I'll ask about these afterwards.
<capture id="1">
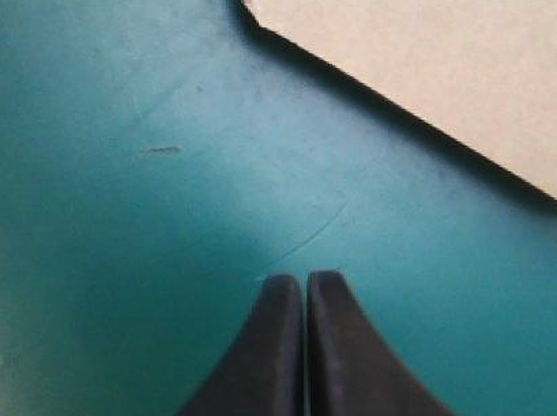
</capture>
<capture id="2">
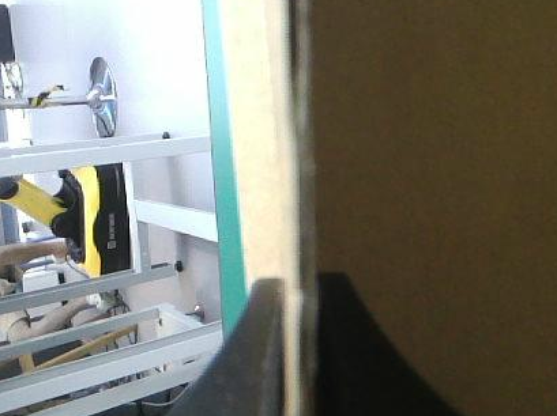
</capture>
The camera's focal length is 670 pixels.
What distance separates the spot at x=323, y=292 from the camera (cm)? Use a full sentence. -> The spot at x=323, y=292 appears at a camera distance of 11cm.
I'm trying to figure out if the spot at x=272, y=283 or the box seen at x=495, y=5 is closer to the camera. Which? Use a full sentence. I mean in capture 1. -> Between the spot at x=272, y=283 and the box seen at x=495, y=5, the one more in the foreground is the spot at x=272, y=283.
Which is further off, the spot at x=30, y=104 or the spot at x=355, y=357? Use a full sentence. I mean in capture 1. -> Given the spot at x=30, y=104 and the spot at x=355, y=357, the farther one from the lens is the spot at x=30, y=104.
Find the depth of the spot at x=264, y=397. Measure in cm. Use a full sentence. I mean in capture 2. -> The estimated depth of the spot at x=264, y=397 from the camera is 8cm.
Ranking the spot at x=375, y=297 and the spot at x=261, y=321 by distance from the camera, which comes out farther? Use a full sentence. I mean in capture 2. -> Between the spot at x=375, y=297 and the spot at x=261, y=321, the more distant from the lens is the spot at x=375, y=297.
